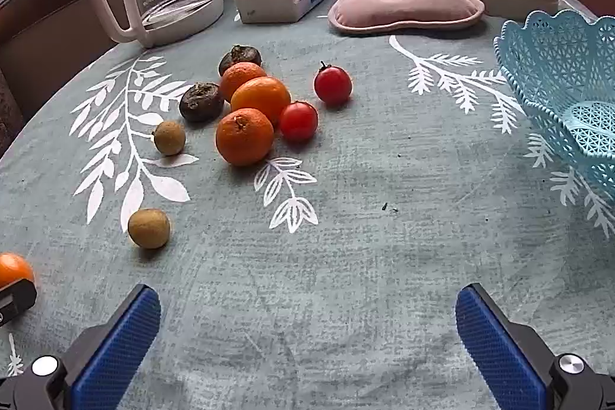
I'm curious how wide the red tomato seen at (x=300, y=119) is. 2.6 cm.
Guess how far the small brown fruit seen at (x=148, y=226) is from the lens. 20.2 cm.
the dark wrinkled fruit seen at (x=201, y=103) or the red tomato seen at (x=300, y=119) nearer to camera The red tomato.
